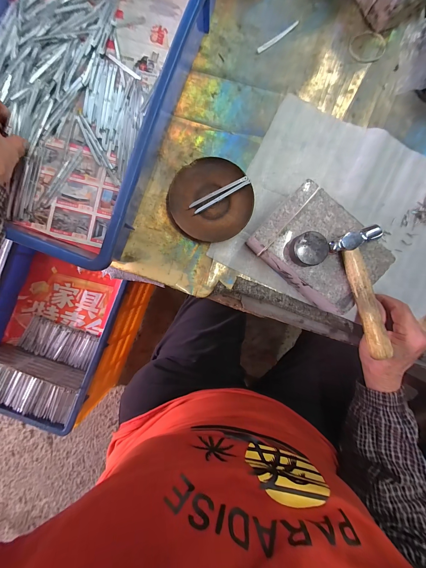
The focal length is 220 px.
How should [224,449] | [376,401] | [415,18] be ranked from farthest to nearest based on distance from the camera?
[415,18]
[376,401]
[224,449]

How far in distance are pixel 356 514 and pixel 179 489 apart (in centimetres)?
15.9

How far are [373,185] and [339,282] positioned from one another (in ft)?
0.583

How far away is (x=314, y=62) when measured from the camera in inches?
12.88

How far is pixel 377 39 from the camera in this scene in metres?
0.328

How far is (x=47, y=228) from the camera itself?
319mm

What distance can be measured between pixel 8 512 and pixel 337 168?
153.8 cm

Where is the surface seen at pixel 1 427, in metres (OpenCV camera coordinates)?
(-0.815, 0.553, 0.861)

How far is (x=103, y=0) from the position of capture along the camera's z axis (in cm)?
31.3

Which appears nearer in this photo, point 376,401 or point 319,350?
point 376,401

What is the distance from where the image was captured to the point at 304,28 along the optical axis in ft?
1.074

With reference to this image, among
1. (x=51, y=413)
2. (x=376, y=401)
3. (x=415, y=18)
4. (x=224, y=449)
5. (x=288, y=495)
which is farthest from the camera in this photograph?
(x=51, y=413)

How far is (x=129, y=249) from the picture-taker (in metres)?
0.326

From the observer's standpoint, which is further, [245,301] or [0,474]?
[0,474]

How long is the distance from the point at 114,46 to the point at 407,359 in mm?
572

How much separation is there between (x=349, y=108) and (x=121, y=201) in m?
0.357

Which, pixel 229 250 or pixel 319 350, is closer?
pixel 229 250

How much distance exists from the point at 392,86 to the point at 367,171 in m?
0.134

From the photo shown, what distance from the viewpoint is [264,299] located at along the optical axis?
32.3 centimetres

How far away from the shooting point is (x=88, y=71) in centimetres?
31.1

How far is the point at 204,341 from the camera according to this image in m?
0.377

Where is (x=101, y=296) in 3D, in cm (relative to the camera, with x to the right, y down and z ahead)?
(-29.7, 3.3, 59.5)

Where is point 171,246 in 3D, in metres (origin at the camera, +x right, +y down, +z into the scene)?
(-0.061, -0.055, 0.331)
